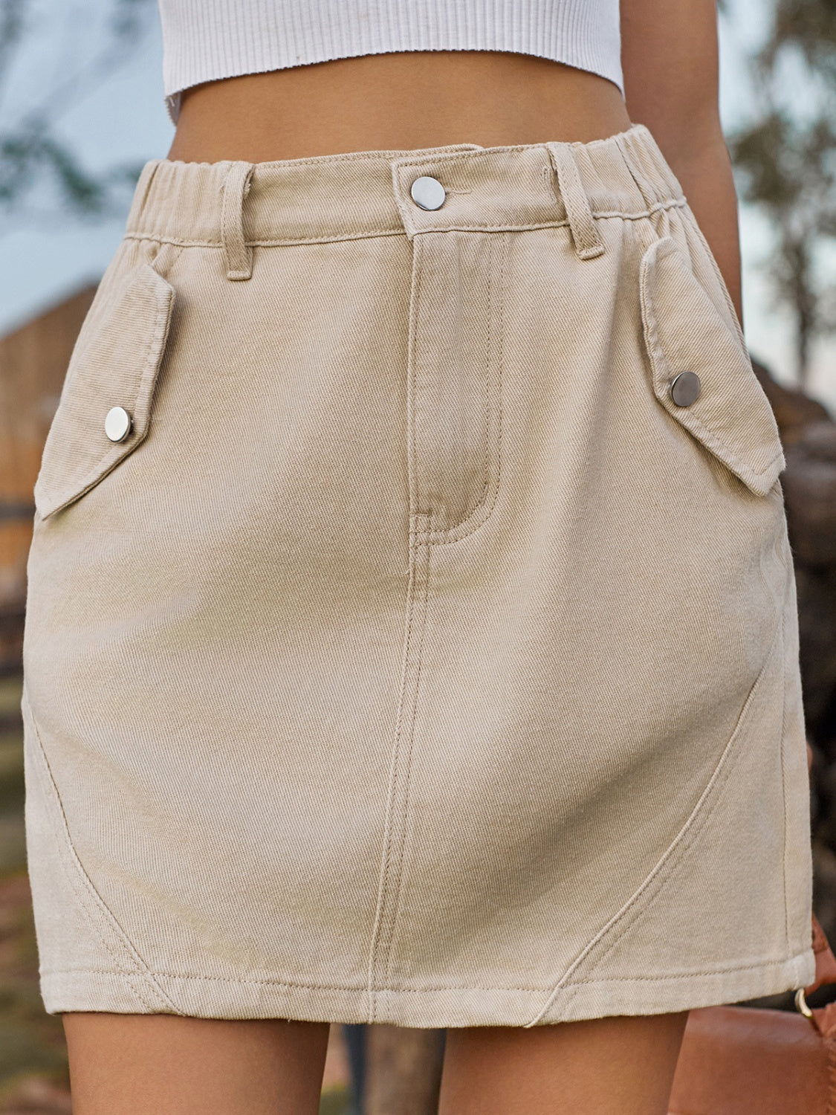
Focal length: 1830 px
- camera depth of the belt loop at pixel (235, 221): 84.3 centimetres
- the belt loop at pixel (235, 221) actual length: 5.4 centimetres
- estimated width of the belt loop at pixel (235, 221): 1.0 centimetres
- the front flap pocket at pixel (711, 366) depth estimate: 85.8 centimetres
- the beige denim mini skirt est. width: 34.8 centimetres
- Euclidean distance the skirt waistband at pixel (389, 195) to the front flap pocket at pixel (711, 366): 17.0 centimetres
